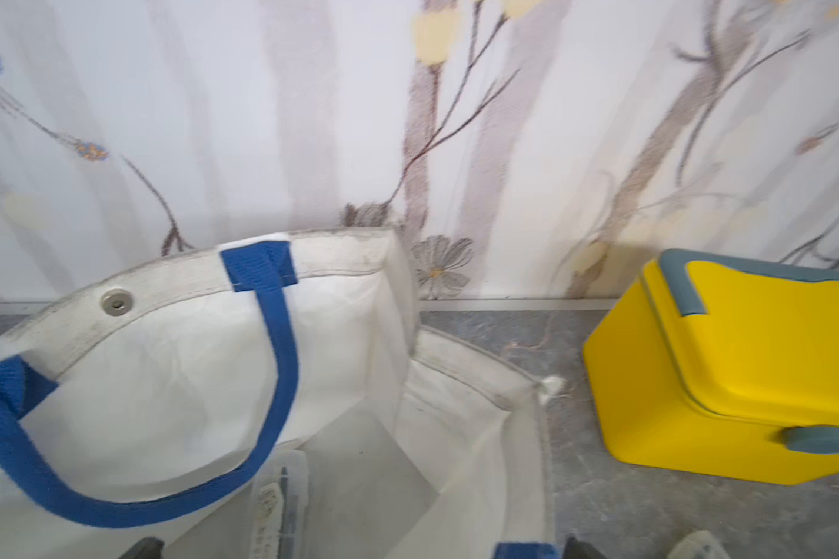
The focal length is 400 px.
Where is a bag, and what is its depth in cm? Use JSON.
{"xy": [100, 435], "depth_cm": 22.1}
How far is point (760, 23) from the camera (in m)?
0.325
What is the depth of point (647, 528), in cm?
37.0
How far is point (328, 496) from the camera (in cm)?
35.7
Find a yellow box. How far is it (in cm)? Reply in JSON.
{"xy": [751, 363], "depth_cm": 29.7}
